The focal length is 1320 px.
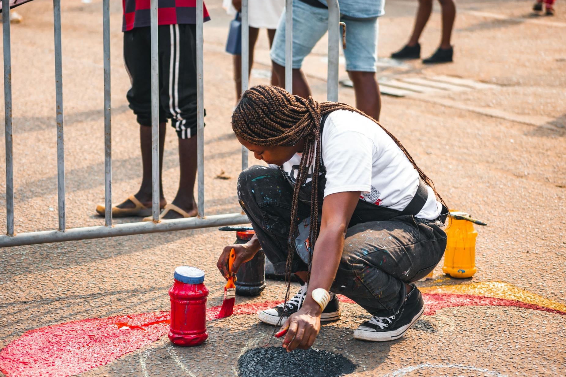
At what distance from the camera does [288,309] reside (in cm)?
563

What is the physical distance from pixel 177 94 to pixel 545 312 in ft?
8.27

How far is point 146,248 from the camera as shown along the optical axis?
7005 millimetres

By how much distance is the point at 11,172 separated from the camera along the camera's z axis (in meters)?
5.85

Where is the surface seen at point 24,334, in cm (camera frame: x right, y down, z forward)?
(-102, 58, 524)

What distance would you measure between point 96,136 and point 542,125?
408cm

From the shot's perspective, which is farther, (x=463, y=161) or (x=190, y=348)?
(x=463, y=161)

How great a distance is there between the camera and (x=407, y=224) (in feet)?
17.2

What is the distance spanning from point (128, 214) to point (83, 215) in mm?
271

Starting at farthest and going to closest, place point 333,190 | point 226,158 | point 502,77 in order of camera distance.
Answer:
point 502,77 → point 226,158 → point 333,190

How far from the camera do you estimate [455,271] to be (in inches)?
253

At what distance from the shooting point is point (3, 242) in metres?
5.93

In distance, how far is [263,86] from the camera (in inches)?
198

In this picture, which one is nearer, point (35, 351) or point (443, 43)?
point (35, 351)

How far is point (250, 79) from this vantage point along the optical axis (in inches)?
551

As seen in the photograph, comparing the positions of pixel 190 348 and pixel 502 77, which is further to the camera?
pixel 502 77

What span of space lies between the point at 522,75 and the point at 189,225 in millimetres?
9511

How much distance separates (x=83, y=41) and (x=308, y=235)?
481 inches

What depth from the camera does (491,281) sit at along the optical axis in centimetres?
639

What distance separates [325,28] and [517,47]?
405 inches

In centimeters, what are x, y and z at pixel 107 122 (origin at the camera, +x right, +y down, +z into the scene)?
(-81, -30, 611)

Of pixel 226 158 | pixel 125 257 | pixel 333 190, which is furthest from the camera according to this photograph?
pixel 226 158

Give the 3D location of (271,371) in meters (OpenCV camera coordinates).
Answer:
(-0.04, 0.66, 4.78)
